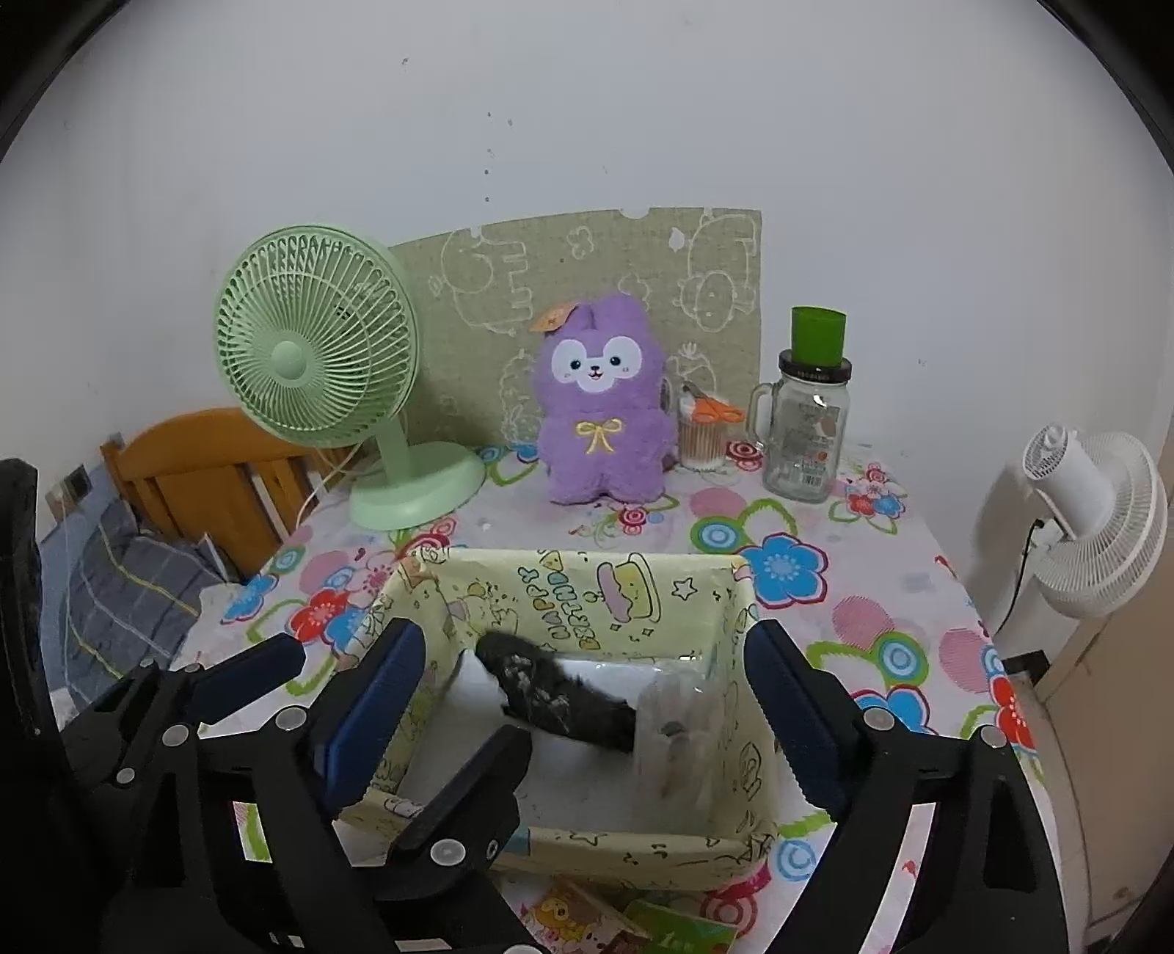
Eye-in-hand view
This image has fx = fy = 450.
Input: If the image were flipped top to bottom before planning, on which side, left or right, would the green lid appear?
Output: right
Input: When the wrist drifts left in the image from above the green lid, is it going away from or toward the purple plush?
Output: toward
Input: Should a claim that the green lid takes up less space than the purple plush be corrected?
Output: no
